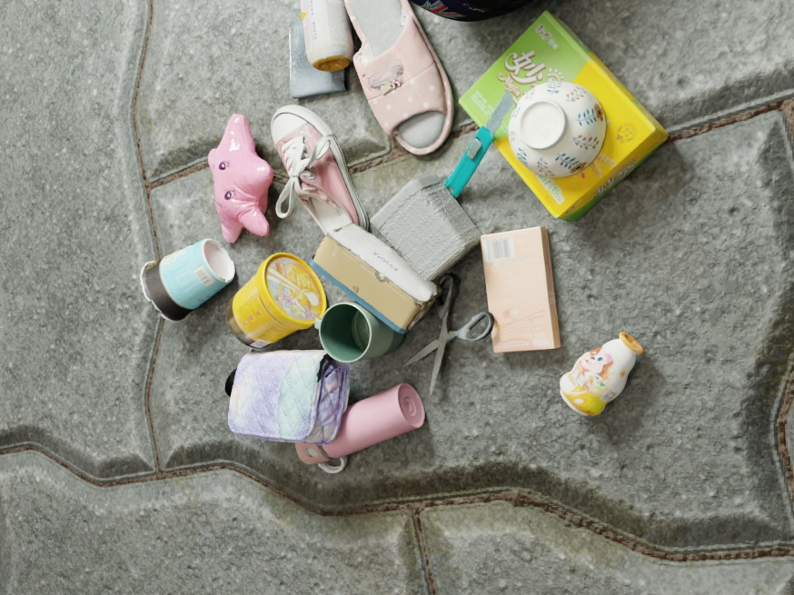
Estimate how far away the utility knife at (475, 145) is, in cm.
106.0
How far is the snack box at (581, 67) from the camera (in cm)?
102.8
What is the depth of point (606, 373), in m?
0.981
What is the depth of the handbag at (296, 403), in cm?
121.2
